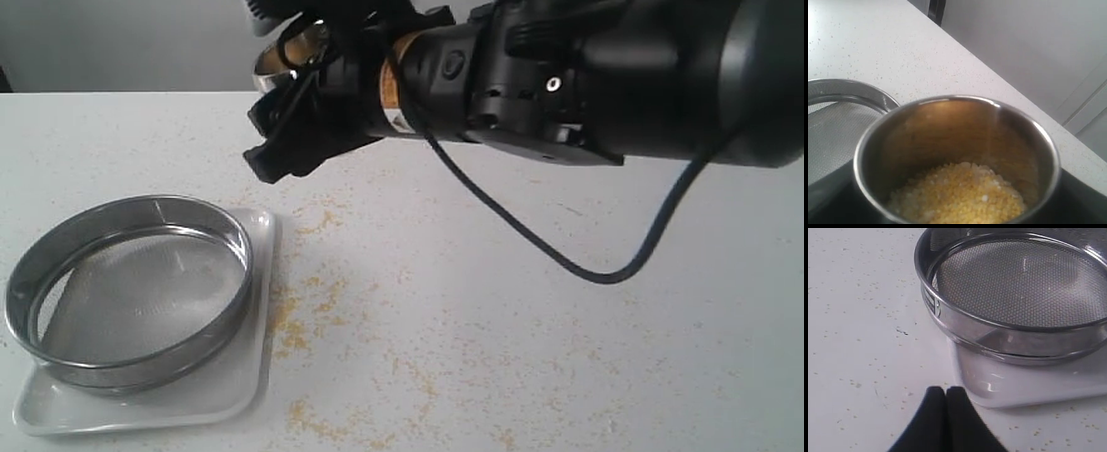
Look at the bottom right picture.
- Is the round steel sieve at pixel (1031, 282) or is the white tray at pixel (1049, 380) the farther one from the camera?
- The round steel sieve.
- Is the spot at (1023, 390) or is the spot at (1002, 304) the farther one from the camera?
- The spot at (1002, 304).
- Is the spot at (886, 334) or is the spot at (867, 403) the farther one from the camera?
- The spot at (886, 334).
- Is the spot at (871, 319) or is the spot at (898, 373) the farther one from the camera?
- The spot at (871, 319).
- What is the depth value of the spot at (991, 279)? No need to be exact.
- ~356 mm.
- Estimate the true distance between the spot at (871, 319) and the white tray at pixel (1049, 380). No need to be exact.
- ~180 mm.
